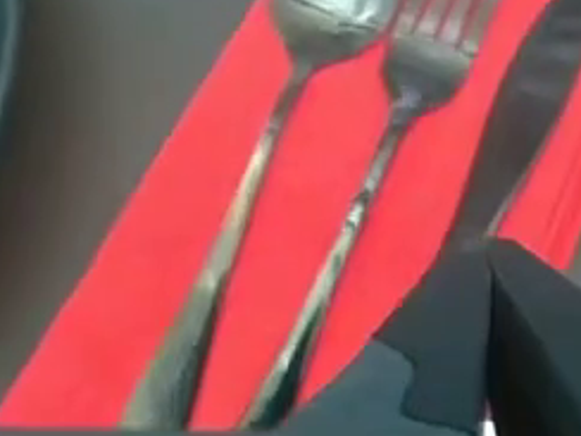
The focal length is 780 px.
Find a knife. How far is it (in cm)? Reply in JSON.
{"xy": [536, 84], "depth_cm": 23.6}
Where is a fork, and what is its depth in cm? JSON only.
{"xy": [453, 1], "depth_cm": 23.9}
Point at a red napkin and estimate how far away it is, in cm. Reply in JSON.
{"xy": [72, 389], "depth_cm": 19.5}
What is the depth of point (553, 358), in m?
0.07
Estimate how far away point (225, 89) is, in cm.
22.7
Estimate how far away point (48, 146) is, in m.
0.23
